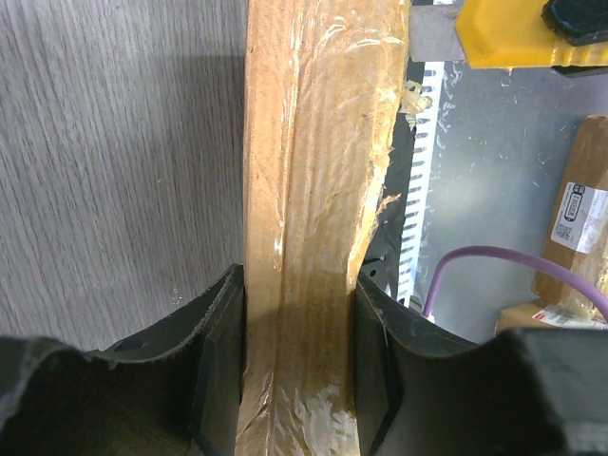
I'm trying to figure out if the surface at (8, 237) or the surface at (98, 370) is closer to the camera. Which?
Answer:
The surface at (98, 370)
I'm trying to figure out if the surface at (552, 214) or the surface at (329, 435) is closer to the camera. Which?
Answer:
The surface at (329, 435)
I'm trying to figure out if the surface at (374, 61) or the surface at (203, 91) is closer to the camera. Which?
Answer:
The surface at (374, 61)
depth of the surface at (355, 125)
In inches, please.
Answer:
4.5 inches
